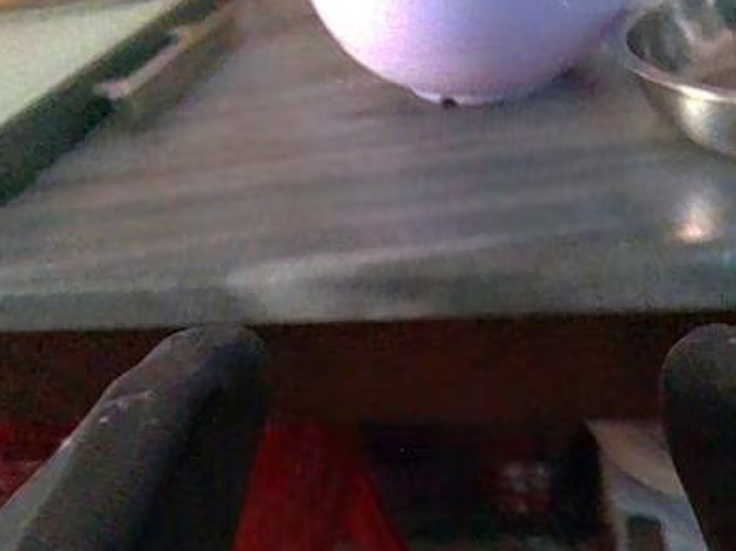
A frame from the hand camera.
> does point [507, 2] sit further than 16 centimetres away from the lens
Yep
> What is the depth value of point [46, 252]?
Roughly 27.8 centimetres
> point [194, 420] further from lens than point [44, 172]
Nope
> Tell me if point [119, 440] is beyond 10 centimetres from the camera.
Nope
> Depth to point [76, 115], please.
Roughly 37.6 centimetres
